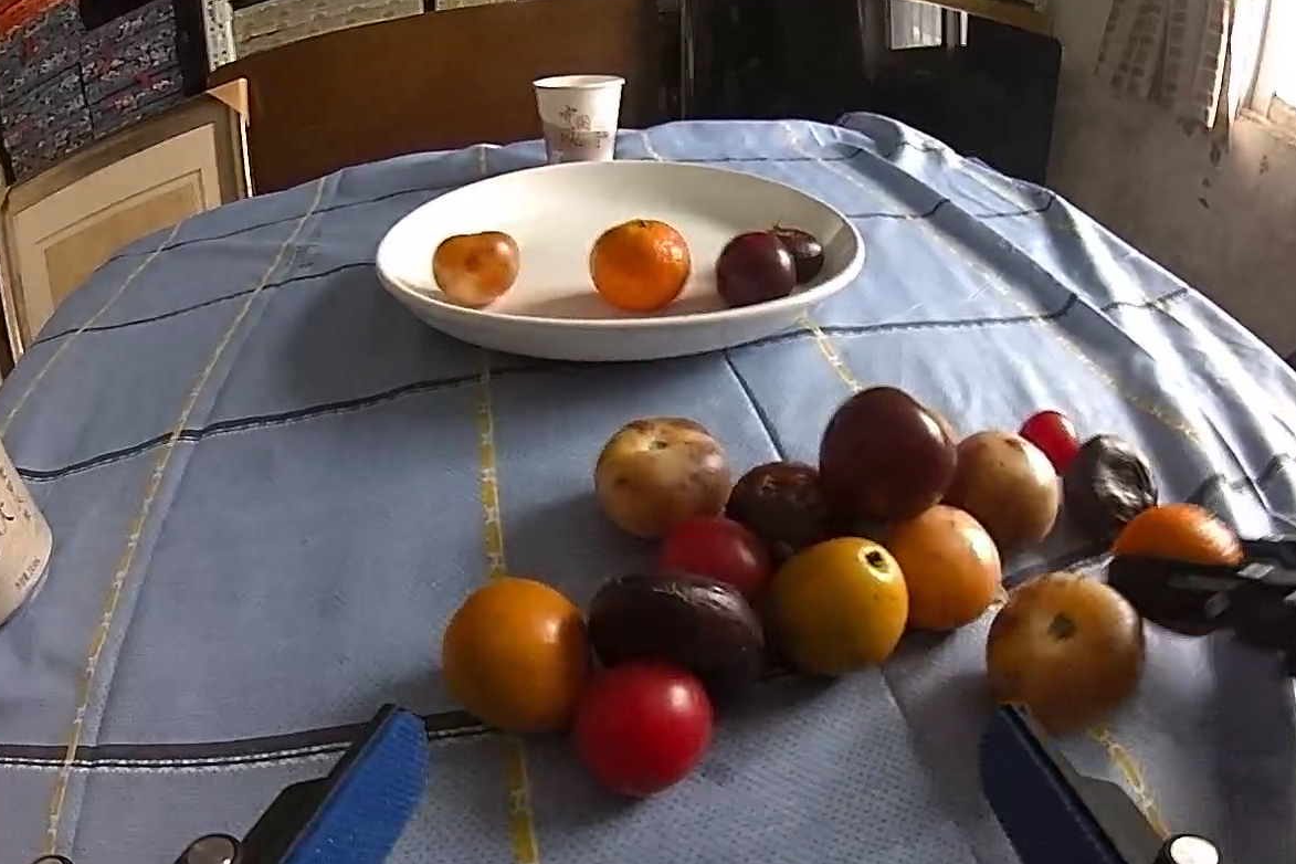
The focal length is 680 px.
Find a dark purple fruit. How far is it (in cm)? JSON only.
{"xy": [886, 451], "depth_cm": 18.1}
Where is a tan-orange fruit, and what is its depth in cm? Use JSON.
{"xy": [947, 556], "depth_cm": 18.5}
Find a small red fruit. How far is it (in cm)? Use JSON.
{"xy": [641, 730], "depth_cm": 14.4}
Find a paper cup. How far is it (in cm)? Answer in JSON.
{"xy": [579, 107], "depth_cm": 45.4}
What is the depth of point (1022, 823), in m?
0.09
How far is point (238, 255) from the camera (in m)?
0.40
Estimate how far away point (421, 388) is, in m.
0.27
